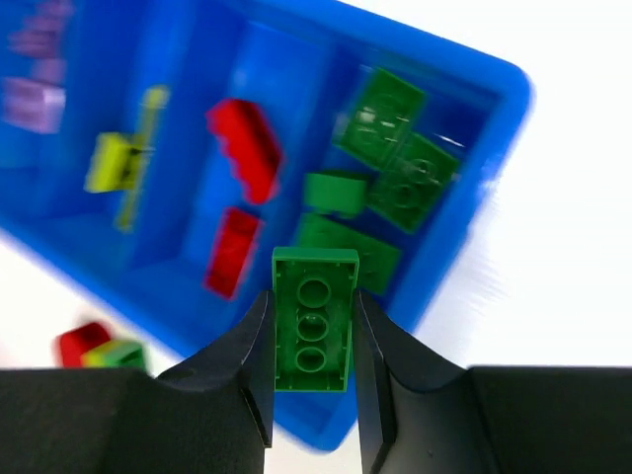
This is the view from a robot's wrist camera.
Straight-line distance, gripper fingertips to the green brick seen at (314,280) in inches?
0.3in
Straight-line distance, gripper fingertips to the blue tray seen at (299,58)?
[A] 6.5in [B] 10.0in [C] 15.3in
A
